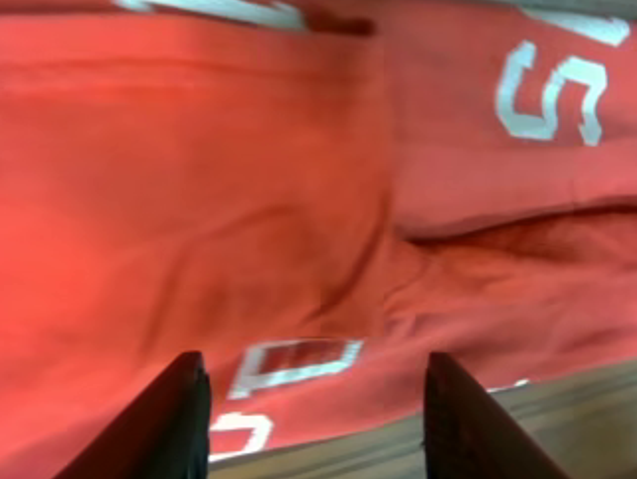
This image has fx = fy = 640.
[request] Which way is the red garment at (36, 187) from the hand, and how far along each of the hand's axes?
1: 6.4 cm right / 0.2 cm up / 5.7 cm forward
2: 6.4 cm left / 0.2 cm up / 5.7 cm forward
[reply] 2: 6.4 cm left / 0.2 cm up / 5.7 cm forward
